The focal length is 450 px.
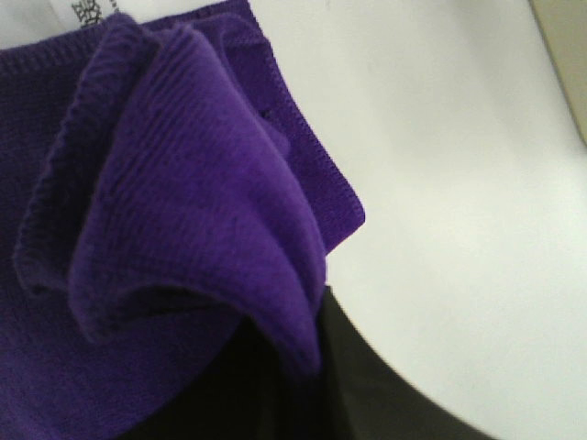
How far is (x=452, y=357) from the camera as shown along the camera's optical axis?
0.888 ft

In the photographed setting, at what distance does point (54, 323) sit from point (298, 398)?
0.108m

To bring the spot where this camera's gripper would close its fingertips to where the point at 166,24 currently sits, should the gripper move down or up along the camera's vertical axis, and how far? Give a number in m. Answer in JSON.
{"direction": "up", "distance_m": 0.101}

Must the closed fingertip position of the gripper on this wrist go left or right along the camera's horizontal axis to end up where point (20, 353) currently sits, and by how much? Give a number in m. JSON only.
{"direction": "left", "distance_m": 0.089}

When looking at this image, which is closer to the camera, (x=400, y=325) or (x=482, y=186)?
(x=400, y=325)

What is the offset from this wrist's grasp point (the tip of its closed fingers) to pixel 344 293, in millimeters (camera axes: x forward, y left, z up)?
(107, -26, -15)

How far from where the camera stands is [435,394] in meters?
0.262

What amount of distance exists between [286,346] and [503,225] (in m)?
0.260

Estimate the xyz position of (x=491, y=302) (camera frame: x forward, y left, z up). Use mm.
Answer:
(292, -128, -66)

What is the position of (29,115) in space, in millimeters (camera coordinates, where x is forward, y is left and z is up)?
(148, 85, 28)

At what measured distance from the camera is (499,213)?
300mm

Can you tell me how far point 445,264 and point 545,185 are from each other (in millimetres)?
120

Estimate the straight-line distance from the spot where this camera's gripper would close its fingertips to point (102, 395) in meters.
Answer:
0.088

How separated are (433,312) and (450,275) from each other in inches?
1.00

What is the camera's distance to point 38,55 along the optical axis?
0.487 feet

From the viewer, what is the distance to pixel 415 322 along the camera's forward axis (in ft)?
0.835

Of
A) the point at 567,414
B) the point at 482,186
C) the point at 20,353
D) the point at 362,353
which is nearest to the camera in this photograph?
the point at 362,353

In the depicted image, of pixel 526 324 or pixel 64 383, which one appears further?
pixel 526 324

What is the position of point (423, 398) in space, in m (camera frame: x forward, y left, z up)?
(0.071, -0.020, -0.031)

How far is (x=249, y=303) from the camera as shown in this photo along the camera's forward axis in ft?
0.276

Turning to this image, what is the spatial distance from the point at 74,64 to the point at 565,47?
32.8 cm

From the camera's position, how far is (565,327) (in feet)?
1.106

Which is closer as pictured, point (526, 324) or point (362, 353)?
point (362, 353)

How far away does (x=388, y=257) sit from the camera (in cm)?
24.5

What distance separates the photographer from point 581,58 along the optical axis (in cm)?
32.6

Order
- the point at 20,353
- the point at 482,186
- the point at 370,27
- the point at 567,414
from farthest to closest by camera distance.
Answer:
the point at 567,414, the point at 482,186, the point at 370,27, the point at 20,353

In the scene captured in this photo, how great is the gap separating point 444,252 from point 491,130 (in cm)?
9.1
